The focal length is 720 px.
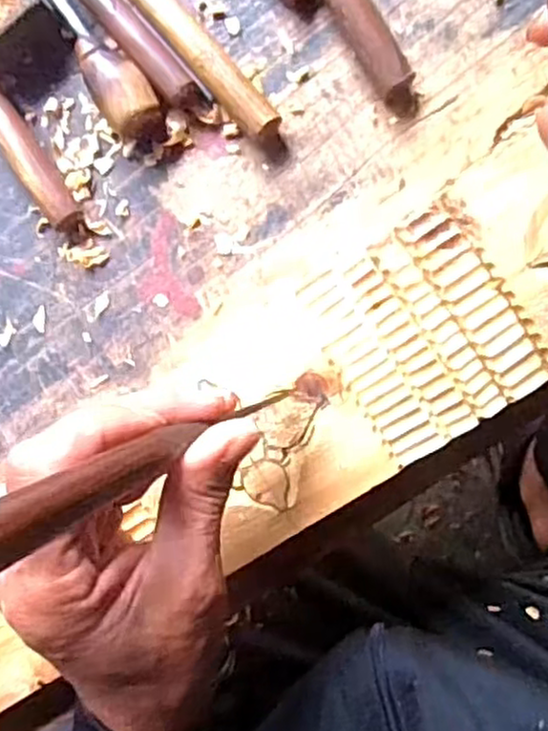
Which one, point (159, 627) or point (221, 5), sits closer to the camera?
point (159, 627)

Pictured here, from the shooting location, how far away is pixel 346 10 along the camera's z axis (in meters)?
0.35

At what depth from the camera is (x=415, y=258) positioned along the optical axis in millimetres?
338

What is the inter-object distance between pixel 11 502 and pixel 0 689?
0.25 meters

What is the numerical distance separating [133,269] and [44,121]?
93 mm

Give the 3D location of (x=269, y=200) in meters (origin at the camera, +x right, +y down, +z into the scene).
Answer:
(-0.004, -0.083, 0.371)

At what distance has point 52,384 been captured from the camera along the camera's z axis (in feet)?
1.26

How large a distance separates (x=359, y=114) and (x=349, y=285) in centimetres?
9.1

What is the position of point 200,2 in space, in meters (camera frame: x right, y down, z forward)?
(-0.039, -0.184, 0.373)

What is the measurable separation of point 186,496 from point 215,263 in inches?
6.35

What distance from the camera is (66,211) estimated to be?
0.37m

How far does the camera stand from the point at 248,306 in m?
0.37

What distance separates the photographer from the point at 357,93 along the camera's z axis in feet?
1.20

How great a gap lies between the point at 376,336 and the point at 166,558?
0.490ft

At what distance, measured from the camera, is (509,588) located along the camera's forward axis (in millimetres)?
439

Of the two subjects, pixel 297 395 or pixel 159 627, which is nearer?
pixel 159 627

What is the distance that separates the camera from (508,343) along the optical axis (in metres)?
0.34

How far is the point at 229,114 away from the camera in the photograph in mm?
367

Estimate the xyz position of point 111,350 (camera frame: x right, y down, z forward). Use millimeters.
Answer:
(-89, -7, 380)

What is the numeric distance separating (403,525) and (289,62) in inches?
23.29
